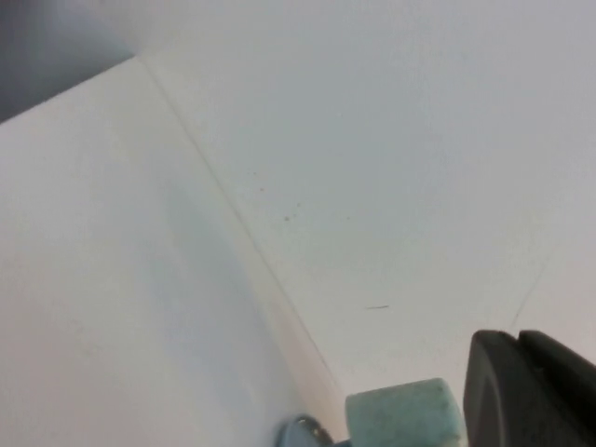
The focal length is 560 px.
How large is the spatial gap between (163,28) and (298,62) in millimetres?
137

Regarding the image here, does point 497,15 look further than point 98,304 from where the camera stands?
Yes

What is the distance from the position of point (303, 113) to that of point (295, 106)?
10mm

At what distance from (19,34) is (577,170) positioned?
22.35 inches

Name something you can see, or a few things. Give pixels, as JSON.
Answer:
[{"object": "green cup", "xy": [405, 414]}]

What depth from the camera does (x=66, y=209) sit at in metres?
0.365

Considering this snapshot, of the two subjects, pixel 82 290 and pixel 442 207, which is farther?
pixel 442 207

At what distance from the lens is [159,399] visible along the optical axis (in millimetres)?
379

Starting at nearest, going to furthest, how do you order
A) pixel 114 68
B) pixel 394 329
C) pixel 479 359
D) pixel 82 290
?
1. pixel 479 359
2. pixel 82 290
3. pixel 114 68
4. pixel 394 329

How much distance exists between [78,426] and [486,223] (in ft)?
1.448

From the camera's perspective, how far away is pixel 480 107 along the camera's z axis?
0.546 m

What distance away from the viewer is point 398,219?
1.990ft

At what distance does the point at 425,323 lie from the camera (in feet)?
2.132

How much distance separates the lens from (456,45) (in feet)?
1.732

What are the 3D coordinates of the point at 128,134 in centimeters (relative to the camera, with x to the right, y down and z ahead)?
(-14.1, -8.2, 48.1)

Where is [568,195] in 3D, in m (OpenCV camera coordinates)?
(0.275, -0.036, 0.569)

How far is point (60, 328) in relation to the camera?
323mm

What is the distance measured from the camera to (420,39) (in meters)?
0.531
